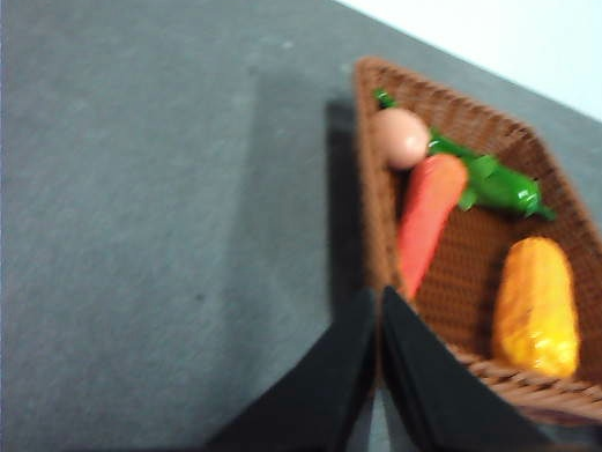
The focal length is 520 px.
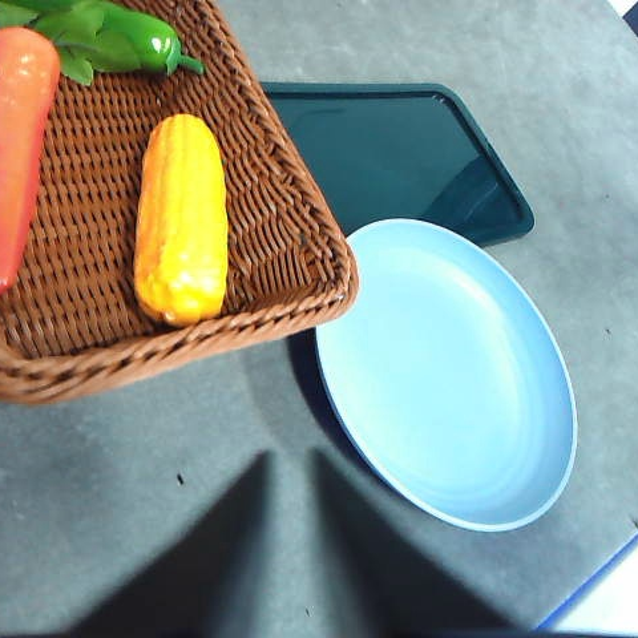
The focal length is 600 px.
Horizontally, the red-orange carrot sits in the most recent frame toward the left.
